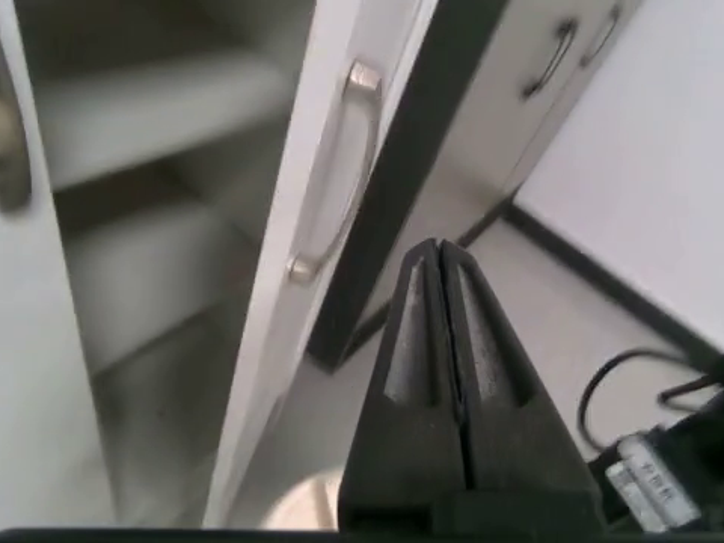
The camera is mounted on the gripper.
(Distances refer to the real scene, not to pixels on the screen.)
distance the spot at (x=493, y=249) to the spot at (x=560, y=144)	240 mm
camera-to-spot at (x=602, y=89) distance	837 mm
lens-to-spot at (x=718, y=24) distance	705 mm
the spot at (x=614, y=326) distance from lens	992 mm
